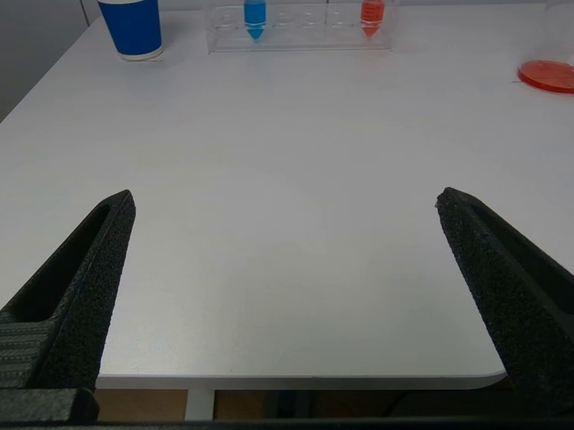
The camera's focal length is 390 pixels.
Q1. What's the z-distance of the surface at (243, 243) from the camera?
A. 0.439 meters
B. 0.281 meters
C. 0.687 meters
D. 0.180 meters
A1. B.

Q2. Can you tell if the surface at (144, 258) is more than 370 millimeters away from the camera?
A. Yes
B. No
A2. B.

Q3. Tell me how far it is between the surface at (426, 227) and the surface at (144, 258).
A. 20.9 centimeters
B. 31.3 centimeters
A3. A.

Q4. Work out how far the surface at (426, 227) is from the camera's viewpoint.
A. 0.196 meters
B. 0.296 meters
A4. B.

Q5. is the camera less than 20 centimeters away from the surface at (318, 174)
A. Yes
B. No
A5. B.

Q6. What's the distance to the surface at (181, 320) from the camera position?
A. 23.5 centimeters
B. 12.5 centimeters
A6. A.

